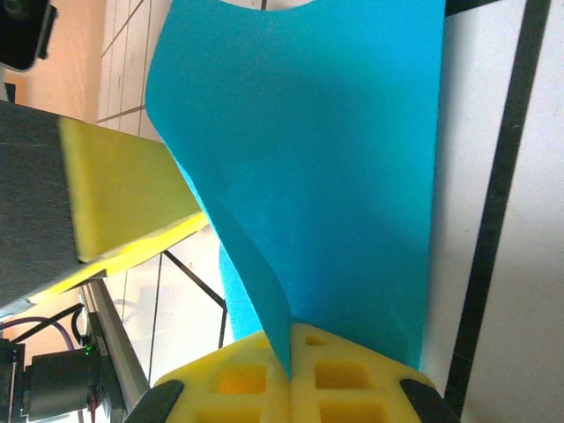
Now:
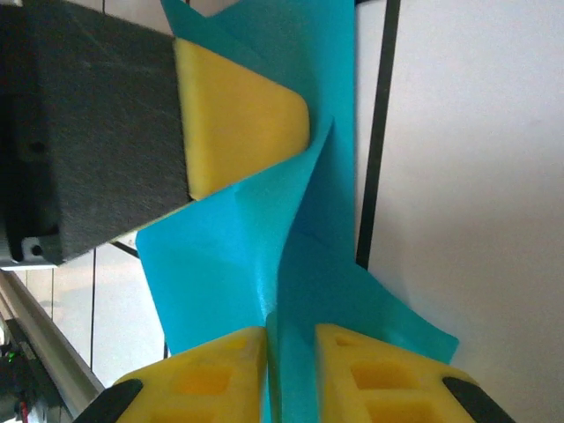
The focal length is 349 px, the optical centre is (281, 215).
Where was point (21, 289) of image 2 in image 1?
[103, 285]
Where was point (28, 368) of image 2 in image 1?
[101, 363]
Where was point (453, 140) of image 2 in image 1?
out of view
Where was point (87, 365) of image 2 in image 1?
[146, 374]
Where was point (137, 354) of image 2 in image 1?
hidden
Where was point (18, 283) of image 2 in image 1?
[100, 277]
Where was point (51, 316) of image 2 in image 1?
[121, 315]
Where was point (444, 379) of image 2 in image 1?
on the gripper
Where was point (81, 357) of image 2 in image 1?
[142, 364]
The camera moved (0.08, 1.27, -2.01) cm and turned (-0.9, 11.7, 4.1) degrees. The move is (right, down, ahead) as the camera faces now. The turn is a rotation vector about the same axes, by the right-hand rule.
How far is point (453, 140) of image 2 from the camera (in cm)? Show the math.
Match in image 1: out of view, so can't triangulate
Depth ~ 7.9 cm
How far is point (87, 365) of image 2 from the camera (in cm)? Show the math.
Match in image 1: (146, 374)
Lens distortion: small
With the camera's turn undone = (146, 374) rotated by (0.9, -11.7, -4.1) degrees = (71, 397)
Disparity in y = 397 - 365 = 32 px
Pixels from centre = 397 - 215 = 182 px
Depth = (focal length * move down - pixels from centre * move ahead) / disparity = (349 * 1.27 - 182 * (-2.01)) / 32 = (443.23 - (-365.82)) / 32 = 809.05 / 32 = 25.3 cm
